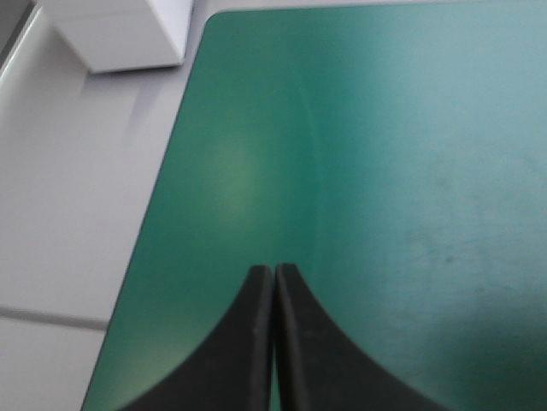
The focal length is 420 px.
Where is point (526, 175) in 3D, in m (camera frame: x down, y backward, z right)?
(-0.009, -0.419, 0.252)

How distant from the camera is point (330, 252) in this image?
1.369ft

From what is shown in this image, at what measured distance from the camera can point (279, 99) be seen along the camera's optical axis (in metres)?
0.53

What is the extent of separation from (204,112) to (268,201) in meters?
0.16

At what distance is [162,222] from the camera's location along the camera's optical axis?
0.47m

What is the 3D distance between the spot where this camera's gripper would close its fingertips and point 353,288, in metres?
0.29

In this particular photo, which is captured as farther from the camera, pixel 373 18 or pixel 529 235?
pixel 373 18

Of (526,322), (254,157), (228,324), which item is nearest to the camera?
(228,324)

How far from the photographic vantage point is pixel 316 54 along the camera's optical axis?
0.56 m

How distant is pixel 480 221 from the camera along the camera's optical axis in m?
0.40

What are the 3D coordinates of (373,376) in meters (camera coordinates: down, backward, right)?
(0.030, -0.067, 0.016)

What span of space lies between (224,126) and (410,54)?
0.25 metres

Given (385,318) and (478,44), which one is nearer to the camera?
(385,318)

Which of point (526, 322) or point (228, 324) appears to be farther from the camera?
point (526, 322)

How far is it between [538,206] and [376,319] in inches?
7.38

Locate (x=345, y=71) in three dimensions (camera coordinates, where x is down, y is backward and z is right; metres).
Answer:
(-0.142, -0.535, 0.095)

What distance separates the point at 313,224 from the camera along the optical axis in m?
0.44

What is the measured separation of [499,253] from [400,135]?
15.6cm

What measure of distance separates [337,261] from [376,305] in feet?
0.18

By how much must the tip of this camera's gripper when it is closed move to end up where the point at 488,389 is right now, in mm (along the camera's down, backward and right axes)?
(130, -217, 171)

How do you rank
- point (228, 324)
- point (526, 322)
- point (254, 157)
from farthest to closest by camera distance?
point (254, 157)
point (526, 322)
point (228, 324)

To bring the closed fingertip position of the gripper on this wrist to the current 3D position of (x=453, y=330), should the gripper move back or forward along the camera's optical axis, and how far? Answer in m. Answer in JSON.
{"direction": "forward", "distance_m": 0.242}

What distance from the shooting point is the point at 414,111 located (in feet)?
1.58

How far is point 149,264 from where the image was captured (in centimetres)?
45.1

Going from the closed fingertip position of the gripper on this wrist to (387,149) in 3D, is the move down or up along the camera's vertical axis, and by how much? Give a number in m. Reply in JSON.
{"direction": "up", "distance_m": 0.070}

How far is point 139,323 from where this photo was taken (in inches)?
16.60

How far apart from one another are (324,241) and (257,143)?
5.85 inches
